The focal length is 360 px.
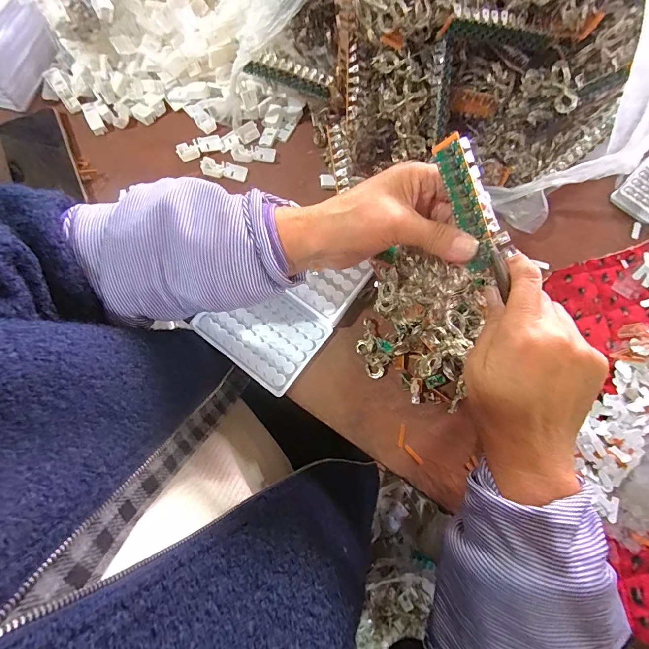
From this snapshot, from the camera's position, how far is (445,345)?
1.114 ft

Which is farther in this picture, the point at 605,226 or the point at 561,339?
the point at 605,226

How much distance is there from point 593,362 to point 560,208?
0.286 meters

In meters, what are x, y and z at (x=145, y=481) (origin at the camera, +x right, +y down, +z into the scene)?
(-0.127, 0.111, 0.252)

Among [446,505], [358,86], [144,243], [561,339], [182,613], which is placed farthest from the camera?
[358,86]

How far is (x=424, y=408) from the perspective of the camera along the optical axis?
369 millimetres

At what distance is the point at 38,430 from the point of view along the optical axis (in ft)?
0.652

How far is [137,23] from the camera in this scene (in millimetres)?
446

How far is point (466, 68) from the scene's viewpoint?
1.355ft

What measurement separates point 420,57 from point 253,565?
51.4cm

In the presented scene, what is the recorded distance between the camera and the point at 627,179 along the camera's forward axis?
1.451 ft

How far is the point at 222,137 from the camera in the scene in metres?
0.474

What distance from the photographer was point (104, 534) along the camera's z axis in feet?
0.708

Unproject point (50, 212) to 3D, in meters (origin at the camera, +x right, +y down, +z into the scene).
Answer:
(-0.204, -0.083, 0.265)

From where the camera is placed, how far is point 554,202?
43.8 centimetres

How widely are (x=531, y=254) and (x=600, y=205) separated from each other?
11.9cm

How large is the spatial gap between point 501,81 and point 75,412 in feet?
1.663

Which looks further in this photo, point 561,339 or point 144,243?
point 144,243

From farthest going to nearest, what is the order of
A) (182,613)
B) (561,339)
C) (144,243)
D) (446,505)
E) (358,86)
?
(358,86) > (446,505) > (144,243) > (561,339) > (182,613)

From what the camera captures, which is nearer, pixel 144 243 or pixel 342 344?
pixel 144 243

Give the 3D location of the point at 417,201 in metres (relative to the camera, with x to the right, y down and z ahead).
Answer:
(0.070, -0.093, 0.267)

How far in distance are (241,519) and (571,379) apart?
0.257 meters

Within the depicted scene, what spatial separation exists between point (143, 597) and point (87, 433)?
0.322ft
